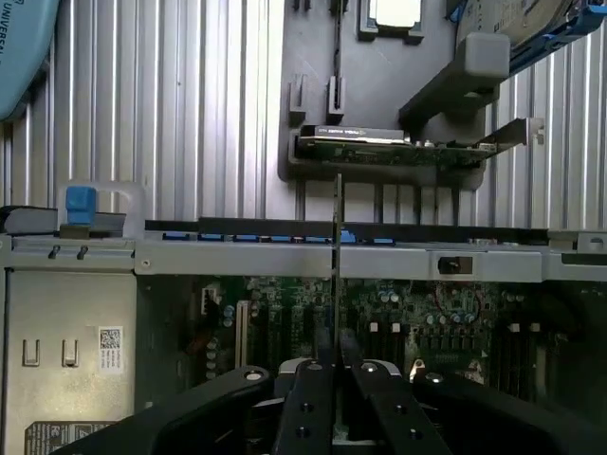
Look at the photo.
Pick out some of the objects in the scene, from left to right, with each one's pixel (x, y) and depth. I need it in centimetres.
green expansion card: [338, 144]; 29.7 cm
green motherboard: [407, 324]; 35.3 cm

